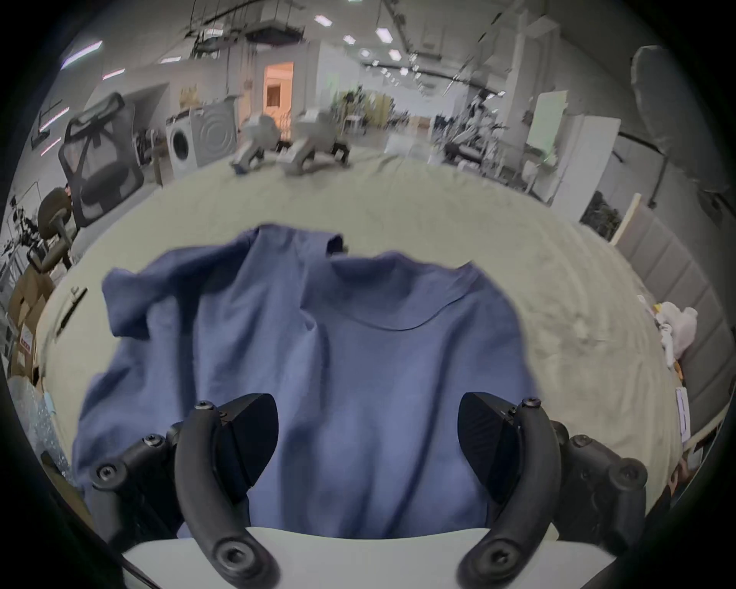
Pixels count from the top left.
quick q: point 273,386 under 6 centimetres from the cam? Answer yes or no.
no
Tell me the distance from the viewpoint to point 291,467. [cm] Leave out the unit.
10.6
Find the real distance, not the image one, between point 470,439 and point 344,427. [cm] Leave out the unit.
8.4
depth of point 344,427
[cm] Leave out the unit.
13.0
How long would a straight line from point 253,362 to point 291,467 be (cm)? Leave out the unit.
8.6
